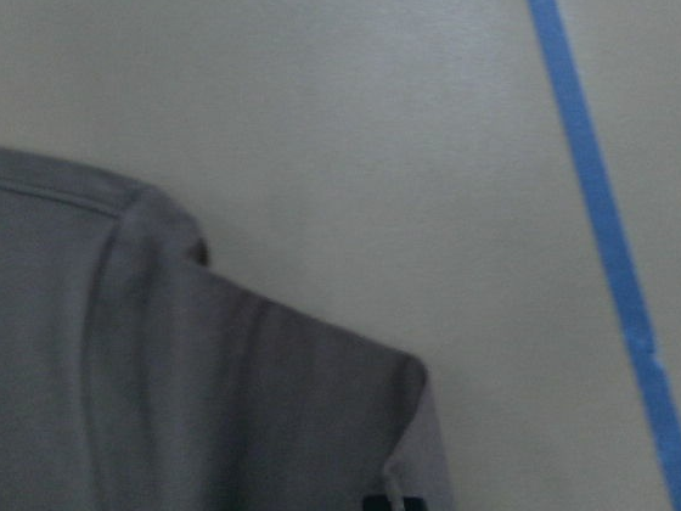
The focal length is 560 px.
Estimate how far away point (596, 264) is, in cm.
18.9
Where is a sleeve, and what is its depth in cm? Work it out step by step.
Pixel: (243, 408)
Edge pixels: (90, 354), (407, 354)
Size in pixels = 407 - 90 = 317 px
Real size ≈ 11.2 cm
Distance = focal length * real size / size in pixels = 560 * 11.2 / 317 = 19.8 cm
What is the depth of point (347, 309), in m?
0.20
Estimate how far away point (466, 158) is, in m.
0.20
